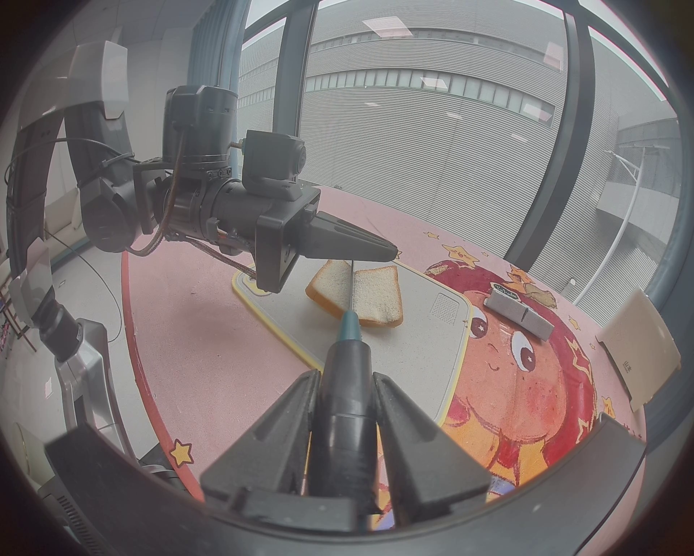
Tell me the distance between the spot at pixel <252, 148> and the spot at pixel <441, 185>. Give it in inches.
About 35.3 in.
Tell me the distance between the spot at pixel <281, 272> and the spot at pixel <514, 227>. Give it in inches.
About 37.6 in.
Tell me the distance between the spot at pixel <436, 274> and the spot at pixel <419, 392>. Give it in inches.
About 7.8 in.
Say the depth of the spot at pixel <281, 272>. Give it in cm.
That's 11.5 cm.
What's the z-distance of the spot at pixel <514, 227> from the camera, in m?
Looks like 0.636 m.
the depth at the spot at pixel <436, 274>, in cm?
About 28.7 cm from the camera.
